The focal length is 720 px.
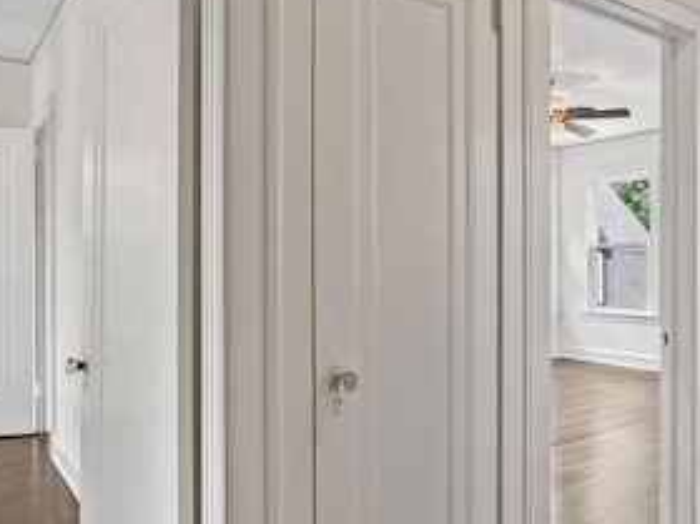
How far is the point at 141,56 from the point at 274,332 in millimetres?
926

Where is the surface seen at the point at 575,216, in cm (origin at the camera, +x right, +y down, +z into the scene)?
(270, -53, 817)

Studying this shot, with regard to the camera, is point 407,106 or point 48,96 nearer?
point 407,106

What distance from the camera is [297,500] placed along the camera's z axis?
71.4 inches

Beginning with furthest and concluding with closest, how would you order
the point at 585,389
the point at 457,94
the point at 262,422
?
the point at 585,389 → the point at 457,94 → the point at 262,422

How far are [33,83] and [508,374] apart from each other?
462cm

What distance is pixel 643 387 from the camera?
21.7 ft

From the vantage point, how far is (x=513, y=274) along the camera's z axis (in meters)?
2.20

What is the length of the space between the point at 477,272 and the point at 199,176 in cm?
84

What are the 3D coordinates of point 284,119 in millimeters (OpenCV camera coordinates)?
(-144, -346, 1785)

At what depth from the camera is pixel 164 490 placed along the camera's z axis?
1.94 m

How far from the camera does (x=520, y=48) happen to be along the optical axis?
86.8 inches

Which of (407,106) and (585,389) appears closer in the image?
(407,106)

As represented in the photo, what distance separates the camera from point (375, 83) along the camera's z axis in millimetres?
1950

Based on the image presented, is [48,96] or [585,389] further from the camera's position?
[585,389]

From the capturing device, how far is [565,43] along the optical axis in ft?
14.8

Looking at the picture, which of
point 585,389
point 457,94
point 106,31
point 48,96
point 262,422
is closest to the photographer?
point 262,422

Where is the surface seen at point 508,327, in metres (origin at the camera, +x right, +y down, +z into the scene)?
(0.50, 0.20, 2.19)

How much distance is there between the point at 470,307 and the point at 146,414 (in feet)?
3.12

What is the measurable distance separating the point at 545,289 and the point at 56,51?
3.52 meters

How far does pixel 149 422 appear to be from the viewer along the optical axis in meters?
2.06

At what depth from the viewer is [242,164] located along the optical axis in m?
1.73

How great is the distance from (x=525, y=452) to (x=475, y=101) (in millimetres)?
1108
